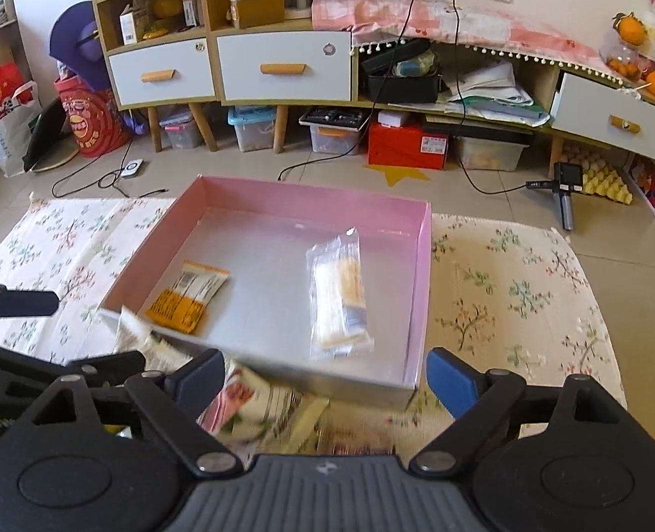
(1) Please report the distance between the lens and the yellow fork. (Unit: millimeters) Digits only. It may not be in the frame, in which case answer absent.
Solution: absent
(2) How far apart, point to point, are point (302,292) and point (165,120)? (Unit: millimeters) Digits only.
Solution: 1060
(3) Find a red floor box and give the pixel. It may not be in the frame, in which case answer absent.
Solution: (407,144)
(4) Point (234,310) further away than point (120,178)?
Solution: Nope
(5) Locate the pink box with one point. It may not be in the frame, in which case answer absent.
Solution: (422,277)
